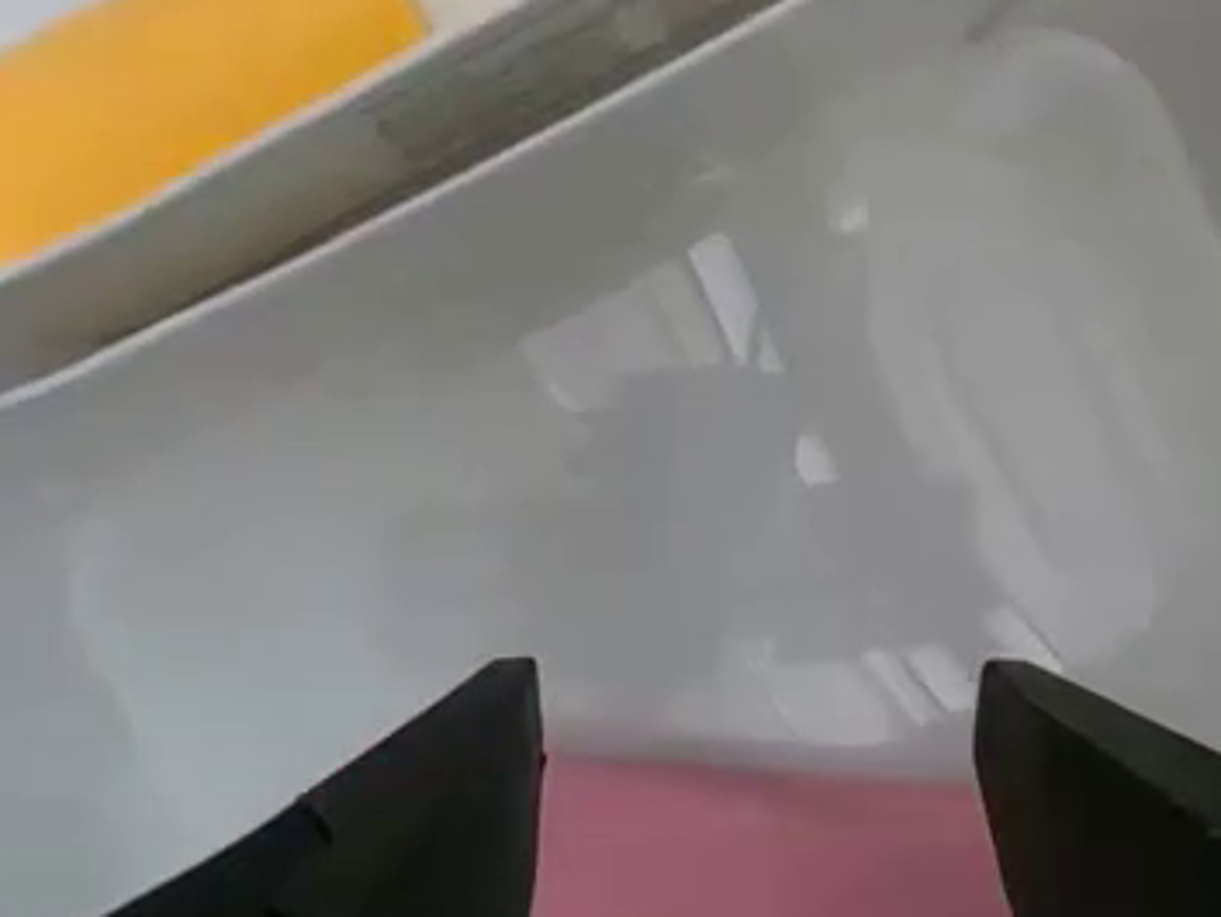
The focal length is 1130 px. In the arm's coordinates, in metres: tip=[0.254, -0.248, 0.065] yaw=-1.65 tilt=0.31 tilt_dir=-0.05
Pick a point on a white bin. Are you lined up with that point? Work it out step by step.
White bin: at (676, 496)
Spot straight below the gripper: (711, 633)
Gap right in the picture ≈ -0.006 m
Gap up in the picture ≈ 0.021 m
Picture right, in the arm's axes = (cos(yaw), sin(yaw)) = (cos(-1.65), sin(-1.65)) = (-0.079, -0.997)
Picture up, in the arm's axes = (-sin(yaw), cos(yaw)) = (0.997, -0.079)
Move = gap right * picture right + gap up * picture up = -0.006 * (-0.079, -0.997) + 0.021 * (0.997, -0.079) = (0.021, 0.004) m
New position = tip + move = (0.254, -0.248) + (0.021, 0.004) = (0.275, -0.244) m
Distance to move = sqrt(0.021^2 + 0.004^2) = 0.021 m
Lined up (within 0.02 m)? 0.021 >= 0.02, so no
